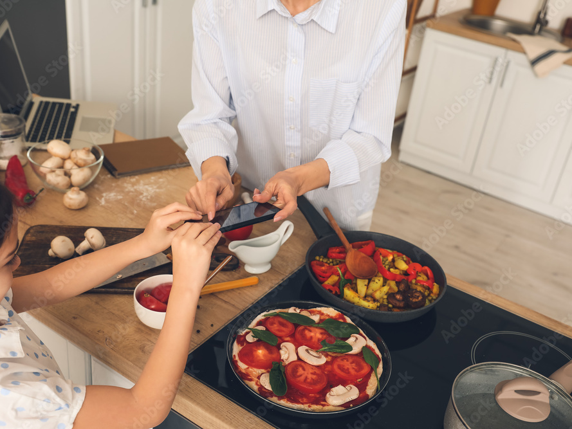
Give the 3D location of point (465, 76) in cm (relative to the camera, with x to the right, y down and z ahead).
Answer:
(112, -87, 321)

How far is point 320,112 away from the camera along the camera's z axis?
1.35 meters

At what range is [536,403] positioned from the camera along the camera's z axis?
2.33ft

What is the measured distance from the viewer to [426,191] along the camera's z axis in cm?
340

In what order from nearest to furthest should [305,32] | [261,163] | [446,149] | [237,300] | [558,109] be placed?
[237,300] → [305,32] → [261,163] → [558,109] → [446,149]

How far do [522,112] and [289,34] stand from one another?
231 cm

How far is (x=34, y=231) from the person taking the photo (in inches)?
47.8

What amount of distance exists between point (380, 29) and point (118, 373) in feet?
3.05

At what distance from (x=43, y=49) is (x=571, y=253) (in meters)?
2.98

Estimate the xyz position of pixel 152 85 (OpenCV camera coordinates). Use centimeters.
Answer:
(-77, -74, 298)

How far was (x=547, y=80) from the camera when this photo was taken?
115 inches

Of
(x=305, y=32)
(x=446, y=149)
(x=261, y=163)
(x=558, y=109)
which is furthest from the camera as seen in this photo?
(x=446, y=149)

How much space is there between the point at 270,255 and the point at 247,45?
22.0 inches

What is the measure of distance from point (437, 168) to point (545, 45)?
3.37 feet

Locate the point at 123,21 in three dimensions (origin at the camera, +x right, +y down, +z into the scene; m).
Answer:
(-0.83, -0.98, 2.65)

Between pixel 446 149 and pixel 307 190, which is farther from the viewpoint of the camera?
pixel 446 149

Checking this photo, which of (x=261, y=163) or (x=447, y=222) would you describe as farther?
(x=447, y=222)

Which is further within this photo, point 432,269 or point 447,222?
point 447,222

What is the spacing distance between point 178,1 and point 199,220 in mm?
2282

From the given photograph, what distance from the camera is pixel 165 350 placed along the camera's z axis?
789mm

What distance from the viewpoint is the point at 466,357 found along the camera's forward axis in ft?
3.17

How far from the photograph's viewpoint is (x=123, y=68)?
2.77 m

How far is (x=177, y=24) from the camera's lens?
2946mm
